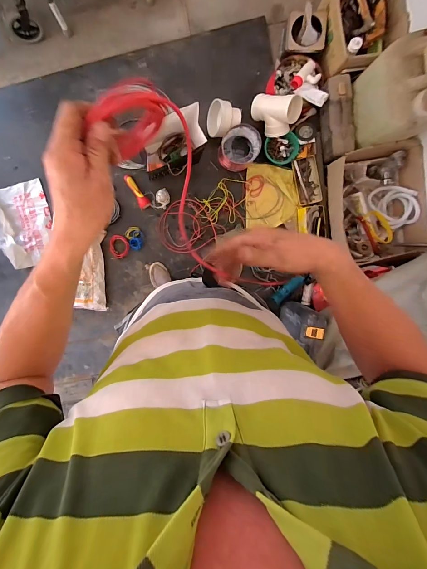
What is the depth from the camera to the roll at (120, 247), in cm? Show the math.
Opposite edges: (118, 234), (118, 259)
Actual size across the line of sight ≈ 13.5 cm
Size in pixels = 259 - 234 = 25 px
Focal length ≈ 260 px
Distance from the camera = focal length × actual size / size in pixels = 260 × 13.5 / 25 = 140.4 cm
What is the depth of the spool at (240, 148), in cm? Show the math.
Opposite edges: (240, 124), (240, 171)
Actual size across the line of sight ≈ 23.7 cm
Size in pixels = 171 - 124 = 47 px
Distance from the camera = focal length × actual size / size in pixels = 260 × 23.7 / 47 = 131.1 cm
